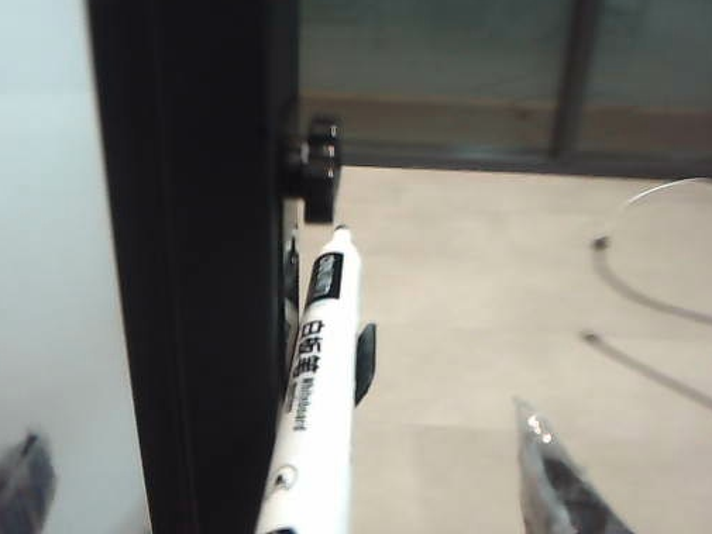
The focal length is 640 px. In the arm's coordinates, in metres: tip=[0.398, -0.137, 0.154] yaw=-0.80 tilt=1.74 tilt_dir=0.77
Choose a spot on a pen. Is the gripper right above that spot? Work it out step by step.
Pen: pixel (313, 409)
Spot straight below the gripper: (281, 526)
Error right in the picture ~ 0.004 m
Error up in the picture ~ 0.028 m
Picture right, in the arm's axes = (cos(yaw), sin(yaw)) = (cos(-0.80), sin(-0.80)) = (0.697, -0.717)
Picture up, in the arm's axes = (-sin(yaw), cos(yaw)) = (0.717, 0.697)
Move = error right * picture right + error up * picture up = 0.004 * (0.697, -0.717) + 0.028 * (0.717, 0.697) = (0.023, 0.017) m
New position = tip + move = (0.398, -0.137) + (0.023, 0.017) = (0.421, -0.120) m
Length of the move = sqrt(0.023**2 + 0.017**2) = 0.029 m
Lined up (within 0.02 m)? 0.029 >= 0.02, so no
